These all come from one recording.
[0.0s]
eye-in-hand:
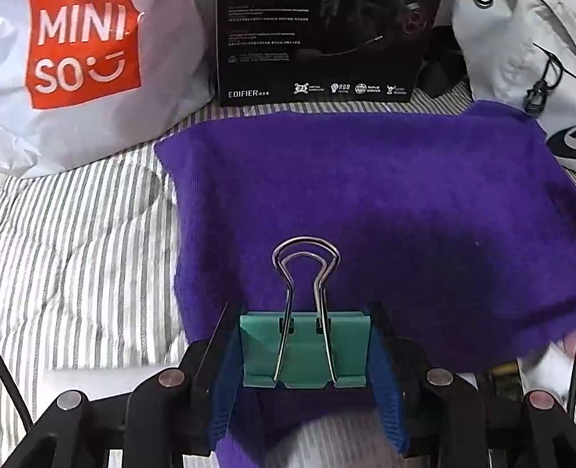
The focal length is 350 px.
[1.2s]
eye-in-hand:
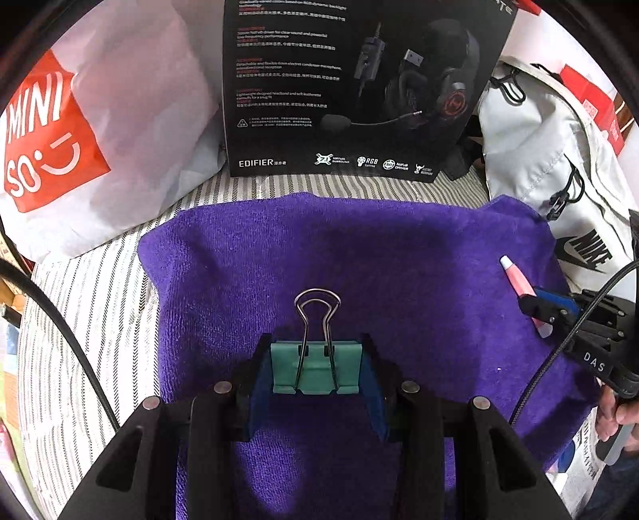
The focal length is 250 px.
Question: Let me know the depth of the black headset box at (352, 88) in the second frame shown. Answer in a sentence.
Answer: The estimated depth of the black headset box at (352, 88) in the second frame shown from the camera is 13.5 cm.

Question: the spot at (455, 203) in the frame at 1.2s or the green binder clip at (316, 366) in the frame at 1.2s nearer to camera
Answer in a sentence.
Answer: Between the spot at (455, 203) in the frame at 1.2s and the green binder clip at (316, 366) in the frame at 1.2s, the one that comes first in depth is the green binder clip at (316, 366) in the frame at 1.2s.

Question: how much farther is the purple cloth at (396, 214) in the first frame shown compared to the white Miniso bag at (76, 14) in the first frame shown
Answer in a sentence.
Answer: The purple cloth at (396, 214) in the first frame shown sits deeper in the scene than the white Miniso bag at (76, 14) in the first frame shown, by 9.7 cm.

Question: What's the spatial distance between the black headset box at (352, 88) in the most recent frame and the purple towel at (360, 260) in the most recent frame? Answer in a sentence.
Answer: distance from the black headset box at (352, 88) in the most recent frame to the purple towel at (360, 260) in the most recent frame is roughly 12.6 cm

